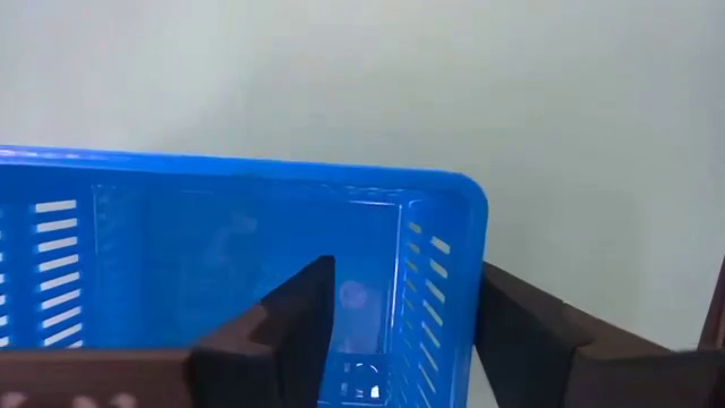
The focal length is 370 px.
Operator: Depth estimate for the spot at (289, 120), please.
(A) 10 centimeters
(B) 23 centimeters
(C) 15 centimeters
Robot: (C)
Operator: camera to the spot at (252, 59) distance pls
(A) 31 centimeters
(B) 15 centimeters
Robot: (B)
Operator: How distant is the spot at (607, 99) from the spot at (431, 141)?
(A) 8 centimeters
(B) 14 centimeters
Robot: (A)
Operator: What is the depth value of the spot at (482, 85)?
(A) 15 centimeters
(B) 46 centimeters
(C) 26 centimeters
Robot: (A)
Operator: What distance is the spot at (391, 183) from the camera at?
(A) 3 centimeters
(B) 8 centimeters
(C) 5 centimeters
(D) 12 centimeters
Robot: (B)
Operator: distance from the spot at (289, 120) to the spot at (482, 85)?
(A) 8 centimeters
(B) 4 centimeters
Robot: (A)
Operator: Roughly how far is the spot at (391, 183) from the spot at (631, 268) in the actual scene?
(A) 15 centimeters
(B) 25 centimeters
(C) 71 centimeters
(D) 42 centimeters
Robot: (A)
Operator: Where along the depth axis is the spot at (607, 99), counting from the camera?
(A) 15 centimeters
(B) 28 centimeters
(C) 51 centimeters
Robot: (A)
